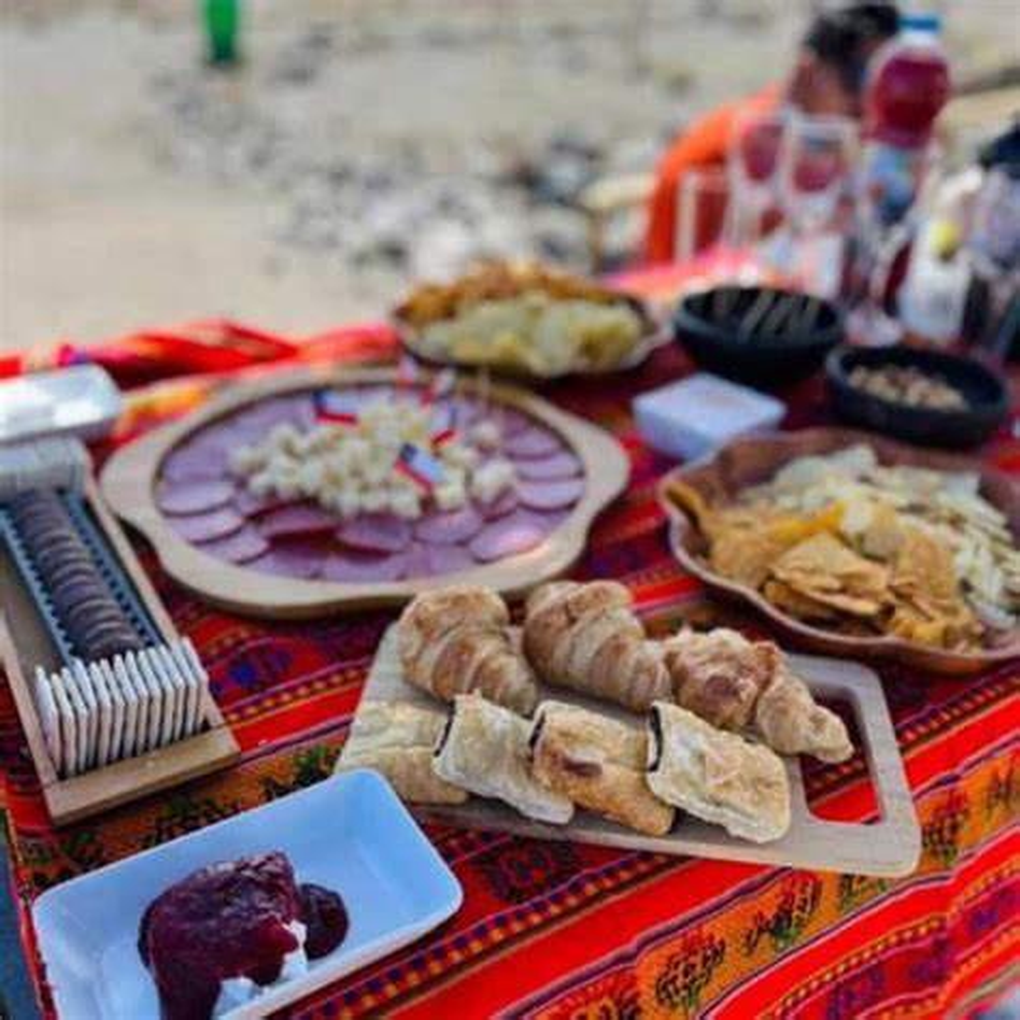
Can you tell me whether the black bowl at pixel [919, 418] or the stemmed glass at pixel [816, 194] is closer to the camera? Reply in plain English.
Of the black bowl at pixel [919, 418] and the stemmed glass at pixel [816, 194], the lower depth value goes to the black bowl.
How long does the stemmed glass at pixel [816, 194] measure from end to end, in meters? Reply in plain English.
The physical length of the stemmed glass at pixel [816, 194] comes to roughly 0.18 m.
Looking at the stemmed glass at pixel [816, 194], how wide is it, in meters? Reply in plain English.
In reality, the stemmed glass at pixel [816, 194] is 0.07 m wide.
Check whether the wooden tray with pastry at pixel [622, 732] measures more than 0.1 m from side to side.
yes
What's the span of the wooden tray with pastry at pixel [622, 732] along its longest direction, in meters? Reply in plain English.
The real-world length of the wooden tray with pastry at pixel [622, 732] comes to approximately 0.36 m.
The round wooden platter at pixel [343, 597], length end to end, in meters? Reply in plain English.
The overall length of the round wooden platter at pixel [343, 597] works out to 0.39 m.
